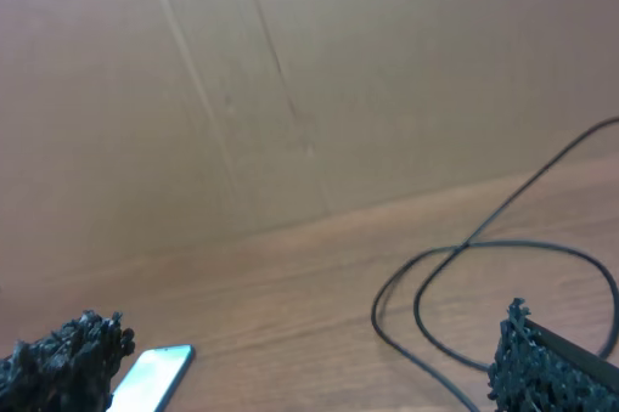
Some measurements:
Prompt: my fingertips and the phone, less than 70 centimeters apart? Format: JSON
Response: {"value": true}

